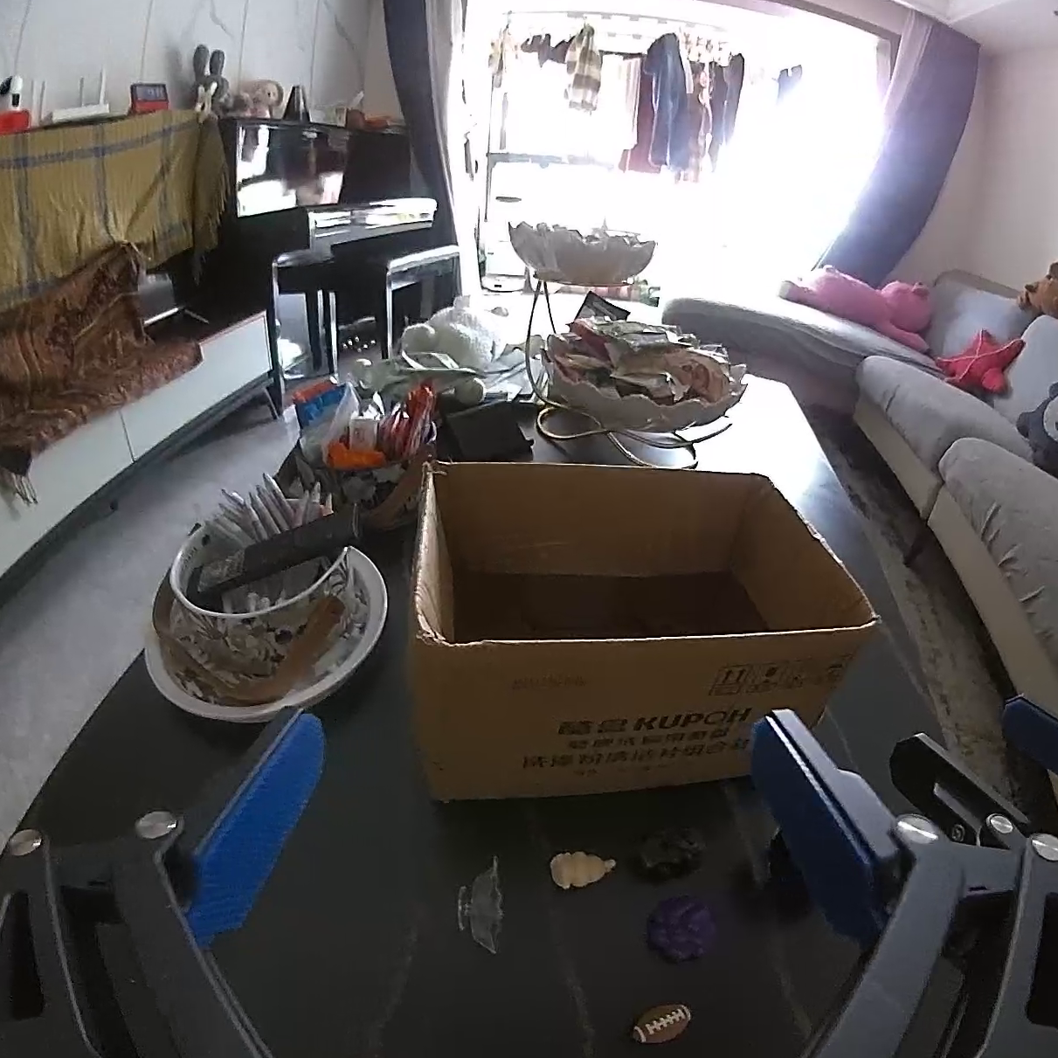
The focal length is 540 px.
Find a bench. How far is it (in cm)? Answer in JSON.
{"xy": [376, 984], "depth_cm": 21.4}
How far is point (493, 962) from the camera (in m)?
0.23
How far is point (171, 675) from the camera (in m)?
0.34
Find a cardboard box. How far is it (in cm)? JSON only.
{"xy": [620, 653], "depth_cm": 22.6}
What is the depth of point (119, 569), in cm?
105.2
